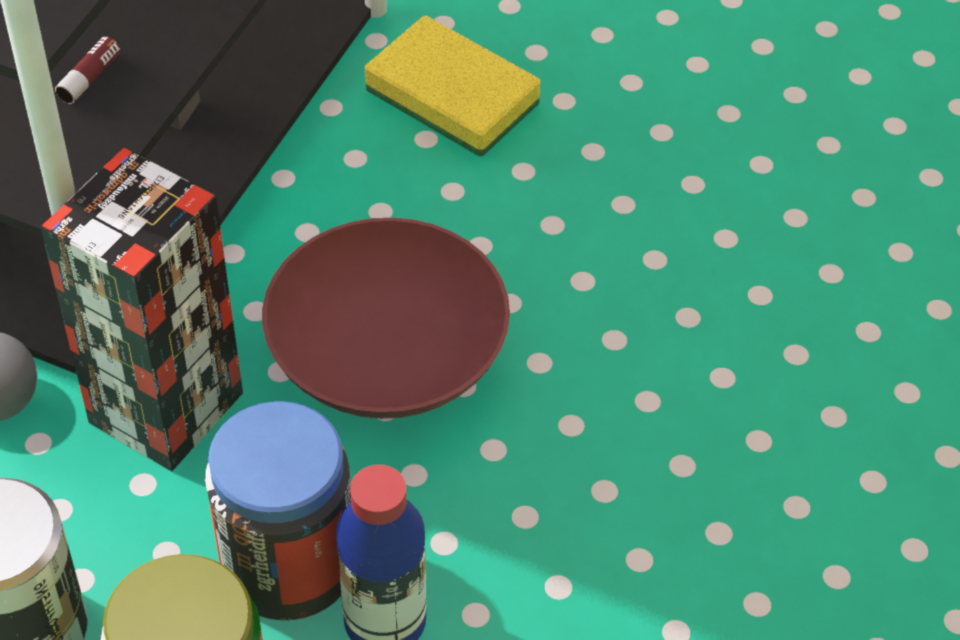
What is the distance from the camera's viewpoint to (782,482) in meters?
1.257

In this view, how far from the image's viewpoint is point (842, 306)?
134.4 centimetres

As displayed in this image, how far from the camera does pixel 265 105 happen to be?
1.441 metres

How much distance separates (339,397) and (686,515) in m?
0.230

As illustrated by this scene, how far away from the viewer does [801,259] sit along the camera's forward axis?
1369mm

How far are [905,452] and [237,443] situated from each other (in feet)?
1.407

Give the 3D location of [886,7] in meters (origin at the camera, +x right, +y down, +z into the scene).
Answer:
(0.306, -0.235, 1.523)

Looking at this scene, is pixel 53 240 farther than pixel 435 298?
No

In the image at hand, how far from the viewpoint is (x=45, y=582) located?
110.1 centimetres

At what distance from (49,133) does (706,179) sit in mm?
501

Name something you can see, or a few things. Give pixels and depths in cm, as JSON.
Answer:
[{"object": "battery", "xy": [87, 70], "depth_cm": 125.3}, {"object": "box", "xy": [146, 306], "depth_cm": 113.3}]

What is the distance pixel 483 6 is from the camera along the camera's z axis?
1519 millimetres

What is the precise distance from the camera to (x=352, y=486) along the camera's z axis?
1086 mm

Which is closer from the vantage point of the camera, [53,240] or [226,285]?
[53,240]

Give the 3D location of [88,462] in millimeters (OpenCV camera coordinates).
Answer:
(-244, 89, 1261)

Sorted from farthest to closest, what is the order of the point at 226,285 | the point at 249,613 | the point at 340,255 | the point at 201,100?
the point at 201,100 → the point at 340,255 → the point at 226,285 → the point at 249,613

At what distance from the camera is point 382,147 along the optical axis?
4.687 feet

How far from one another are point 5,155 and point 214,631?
338 mm
